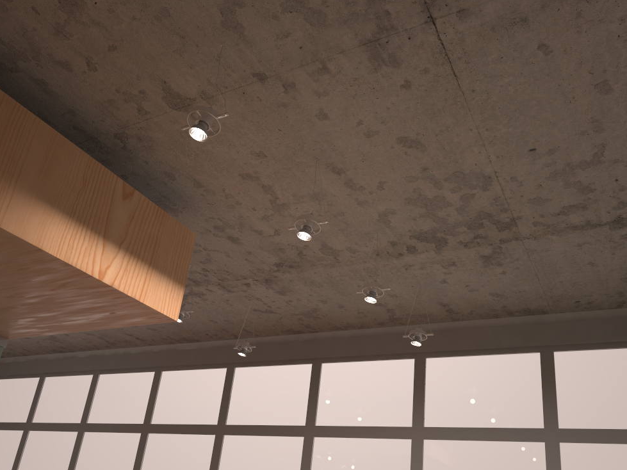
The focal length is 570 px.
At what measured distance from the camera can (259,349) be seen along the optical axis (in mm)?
5636

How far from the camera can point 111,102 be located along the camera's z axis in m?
2.83

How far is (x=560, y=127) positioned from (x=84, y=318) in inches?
109

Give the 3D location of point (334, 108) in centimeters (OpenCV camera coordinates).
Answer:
(10, -58, 269)

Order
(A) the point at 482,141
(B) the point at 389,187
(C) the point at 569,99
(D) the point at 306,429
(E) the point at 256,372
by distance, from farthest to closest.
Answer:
(E) the point at 256,372
(D) the point at 306,429
(B) the point at 389,187
(A) the point at 482,141
(C) the point at 569,99

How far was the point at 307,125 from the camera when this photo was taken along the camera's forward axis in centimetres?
281

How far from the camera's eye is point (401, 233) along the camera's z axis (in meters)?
3.62

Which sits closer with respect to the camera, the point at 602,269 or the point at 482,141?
the point at 482,141

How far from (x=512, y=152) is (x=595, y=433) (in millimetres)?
2321

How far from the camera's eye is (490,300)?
4366 mm

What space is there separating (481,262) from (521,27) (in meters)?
1.93

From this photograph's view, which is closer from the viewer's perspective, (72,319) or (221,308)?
(72,319)

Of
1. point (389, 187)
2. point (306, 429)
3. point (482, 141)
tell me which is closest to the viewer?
point (482, 141)

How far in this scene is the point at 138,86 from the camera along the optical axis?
8.88 ft

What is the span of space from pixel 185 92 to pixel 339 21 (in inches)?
33.0

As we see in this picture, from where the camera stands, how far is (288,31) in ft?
7.67

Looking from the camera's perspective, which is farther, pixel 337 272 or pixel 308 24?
pixel 337 272

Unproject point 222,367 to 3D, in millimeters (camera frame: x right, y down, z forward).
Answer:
(-953, 1381, 5805)

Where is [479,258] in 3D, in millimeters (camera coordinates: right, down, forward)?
(1110, 158, 3793)

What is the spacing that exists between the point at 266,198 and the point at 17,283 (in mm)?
1437

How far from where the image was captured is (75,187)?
2764mm

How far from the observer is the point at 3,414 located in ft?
23.7

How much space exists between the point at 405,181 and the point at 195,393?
3.77m
